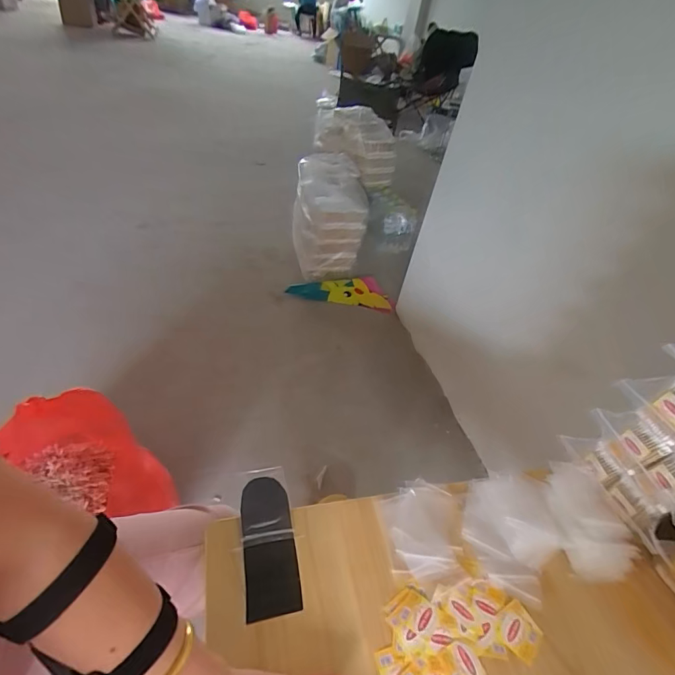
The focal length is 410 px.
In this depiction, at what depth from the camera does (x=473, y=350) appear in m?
1.458

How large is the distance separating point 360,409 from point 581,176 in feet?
3.144

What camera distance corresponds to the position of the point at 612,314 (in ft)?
3.996

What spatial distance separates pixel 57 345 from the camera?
1340 mm

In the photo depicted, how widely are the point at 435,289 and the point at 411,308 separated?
12.3 cm

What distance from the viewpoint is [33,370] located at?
1.317m

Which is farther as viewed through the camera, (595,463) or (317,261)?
(317,261)

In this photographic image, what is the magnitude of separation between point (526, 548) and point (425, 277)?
3.624 feet

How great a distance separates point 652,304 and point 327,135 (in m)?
1.662

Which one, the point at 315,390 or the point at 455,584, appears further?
the point at 315,390

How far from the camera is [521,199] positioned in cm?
121.7

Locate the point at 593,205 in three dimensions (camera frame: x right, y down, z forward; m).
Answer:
(0.730, -0.376, 1.174)

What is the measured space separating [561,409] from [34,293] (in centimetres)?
174.6

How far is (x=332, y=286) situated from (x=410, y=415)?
26.17 inches

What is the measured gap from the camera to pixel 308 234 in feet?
5.703

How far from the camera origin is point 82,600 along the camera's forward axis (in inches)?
11.85

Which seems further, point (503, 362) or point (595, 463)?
point (503, 362)

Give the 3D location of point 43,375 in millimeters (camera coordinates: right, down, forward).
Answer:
(-947, 122, 1325)

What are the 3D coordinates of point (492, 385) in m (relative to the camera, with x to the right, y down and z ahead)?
(0.533, 0.165, 1.416)

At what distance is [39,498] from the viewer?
279 millimetres

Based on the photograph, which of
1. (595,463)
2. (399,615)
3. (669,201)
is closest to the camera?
(399,615)

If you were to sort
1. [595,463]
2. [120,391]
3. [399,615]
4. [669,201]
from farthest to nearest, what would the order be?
[120,391] → [669,201] → [595,463] → [399,615]

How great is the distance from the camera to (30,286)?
1.377 metres
